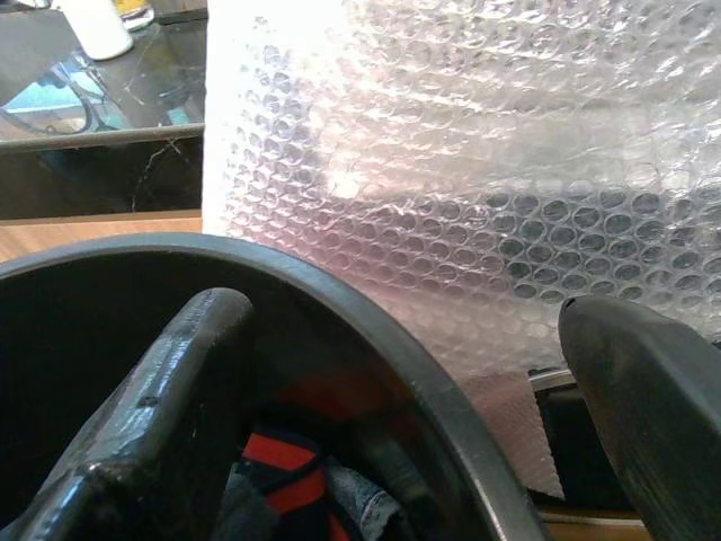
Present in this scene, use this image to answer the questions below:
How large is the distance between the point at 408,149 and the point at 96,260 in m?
0.119

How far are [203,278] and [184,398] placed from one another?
0.328 feet

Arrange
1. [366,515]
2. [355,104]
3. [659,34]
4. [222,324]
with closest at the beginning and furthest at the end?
[222,324], [659,34], [355,104], [366,515]

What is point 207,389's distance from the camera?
70mm

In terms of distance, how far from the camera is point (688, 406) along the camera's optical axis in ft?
0.202

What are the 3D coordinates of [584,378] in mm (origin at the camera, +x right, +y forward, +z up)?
(44, 92, -22)

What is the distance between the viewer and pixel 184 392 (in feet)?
0.211

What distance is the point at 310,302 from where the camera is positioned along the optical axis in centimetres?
14.0

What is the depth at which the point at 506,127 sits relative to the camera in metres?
0.132

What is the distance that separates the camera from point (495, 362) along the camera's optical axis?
0.185 m

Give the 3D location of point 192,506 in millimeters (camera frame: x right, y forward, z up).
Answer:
(-25, 65, -34)

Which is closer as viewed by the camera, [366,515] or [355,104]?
[355,104]

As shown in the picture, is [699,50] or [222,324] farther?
[699,50]

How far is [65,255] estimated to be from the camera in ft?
0.541

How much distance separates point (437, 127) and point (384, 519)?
0.169 metres

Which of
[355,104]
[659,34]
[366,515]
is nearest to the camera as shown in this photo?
[659,34]

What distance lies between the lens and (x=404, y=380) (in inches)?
4.63

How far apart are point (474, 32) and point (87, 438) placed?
12.3 cm

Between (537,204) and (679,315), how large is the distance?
0.216 feet

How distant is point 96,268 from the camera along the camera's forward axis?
0.168m

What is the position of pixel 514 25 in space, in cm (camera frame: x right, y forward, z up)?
(3.8, 11.5, 6.2)

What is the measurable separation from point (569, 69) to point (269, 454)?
201 millimetres

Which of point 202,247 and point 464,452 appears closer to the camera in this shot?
point 464,452
